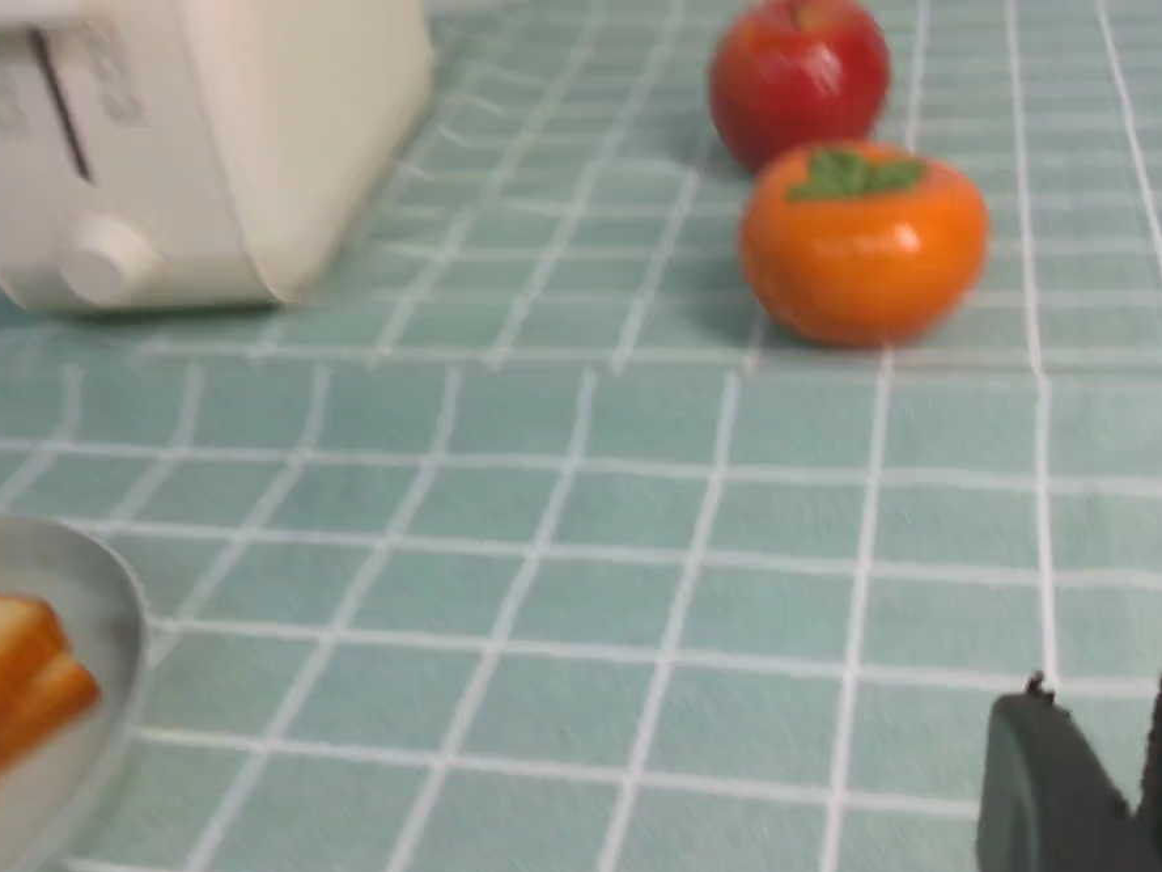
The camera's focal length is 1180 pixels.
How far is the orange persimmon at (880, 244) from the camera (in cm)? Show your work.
Actual span: about 8.2 cm
Edges: (739, 244), (987, 244)
Span in pixels = 987 - 739 = 248 px
Distance = focal length * actual span / span in pixels = 1180 * 8.2 / 248 = 39.0 cm
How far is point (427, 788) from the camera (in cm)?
29.9
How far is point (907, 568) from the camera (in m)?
0.338
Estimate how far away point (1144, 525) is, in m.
0.338
